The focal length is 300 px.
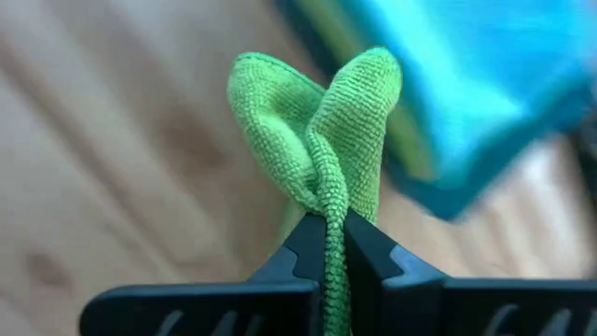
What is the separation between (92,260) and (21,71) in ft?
0.447

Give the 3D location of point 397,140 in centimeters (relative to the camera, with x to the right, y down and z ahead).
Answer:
(7.1, -2.1, 22.1)

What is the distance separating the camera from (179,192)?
232 millimetres

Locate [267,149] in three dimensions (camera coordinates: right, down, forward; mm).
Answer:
(-13, -7, 113)

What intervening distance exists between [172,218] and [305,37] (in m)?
0.179

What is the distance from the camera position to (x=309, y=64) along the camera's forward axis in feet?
0.814

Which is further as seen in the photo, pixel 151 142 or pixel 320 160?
pixel 151 142

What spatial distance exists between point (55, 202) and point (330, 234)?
0.711 ft

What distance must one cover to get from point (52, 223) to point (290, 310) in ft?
0.812

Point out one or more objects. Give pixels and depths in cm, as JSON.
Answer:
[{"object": "green towel", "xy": [326, 202], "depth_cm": 9.7}]

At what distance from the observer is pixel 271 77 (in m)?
0.129

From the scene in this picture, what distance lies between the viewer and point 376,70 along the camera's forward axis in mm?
117

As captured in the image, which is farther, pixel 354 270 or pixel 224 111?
pixel 224 111

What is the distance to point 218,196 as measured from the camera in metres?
0.241

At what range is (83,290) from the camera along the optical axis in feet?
0.725

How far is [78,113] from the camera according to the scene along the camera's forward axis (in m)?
0.205

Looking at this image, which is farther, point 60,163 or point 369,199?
point 60,163

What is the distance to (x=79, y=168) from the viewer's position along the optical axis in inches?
8.27
